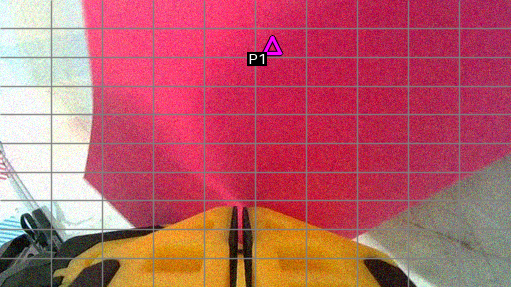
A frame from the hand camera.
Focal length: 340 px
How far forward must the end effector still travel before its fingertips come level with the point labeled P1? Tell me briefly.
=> That'd be 2.2 cm.
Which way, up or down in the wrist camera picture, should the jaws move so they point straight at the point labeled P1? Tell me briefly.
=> Up.
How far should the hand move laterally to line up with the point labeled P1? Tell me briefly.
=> It's 0.9 cm to the right.
